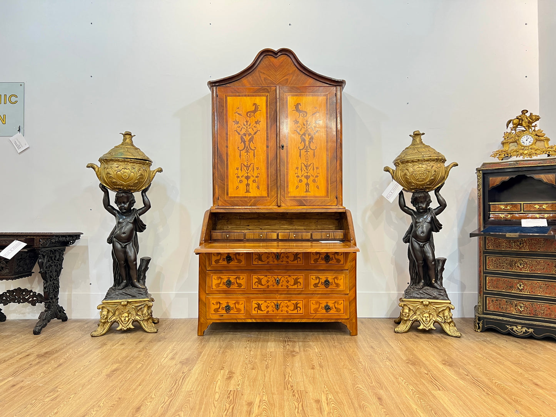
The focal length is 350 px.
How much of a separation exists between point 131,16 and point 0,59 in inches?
53.0

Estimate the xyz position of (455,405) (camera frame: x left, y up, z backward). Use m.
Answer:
(-0.88, -0.98, -1.73)

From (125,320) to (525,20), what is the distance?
459 cm

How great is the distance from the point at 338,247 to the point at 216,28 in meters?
2.44

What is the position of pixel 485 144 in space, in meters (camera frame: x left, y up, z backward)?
(-2.00, 0.62, -3.36)

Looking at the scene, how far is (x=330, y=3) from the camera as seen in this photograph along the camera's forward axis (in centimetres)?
340

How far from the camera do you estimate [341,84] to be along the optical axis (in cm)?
295

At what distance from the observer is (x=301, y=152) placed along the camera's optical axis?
293 cm

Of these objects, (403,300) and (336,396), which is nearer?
(336,396)

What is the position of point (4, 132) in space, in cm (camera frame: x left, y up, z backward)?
(265, 74, -337)

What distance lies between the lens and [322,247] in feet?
8.31

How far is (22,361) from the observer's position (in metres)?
2.30

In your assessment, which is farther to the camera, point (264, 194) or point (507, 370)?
point (264, 194)

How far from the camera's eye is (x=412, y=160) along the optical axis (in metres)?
2.78

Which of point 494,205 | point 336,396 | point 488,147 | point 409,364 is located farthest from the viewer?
point 488,147

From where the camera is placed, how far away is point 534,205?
105 inches

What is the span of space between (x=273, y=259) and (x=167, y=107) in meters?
1.84

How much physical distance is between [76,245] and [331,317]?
2.51m

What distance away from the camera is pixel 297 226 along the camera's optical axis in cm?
312

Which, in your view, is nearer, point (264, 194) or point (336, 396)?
point (336, 396)

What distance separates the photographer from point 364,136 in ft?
11.1

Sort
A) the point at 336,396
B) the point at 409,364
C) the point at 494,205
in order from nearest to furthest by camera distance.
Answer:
the point at 336,396, the point at 409,364, the point at 494,205

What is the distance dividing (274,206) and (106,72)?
216cm
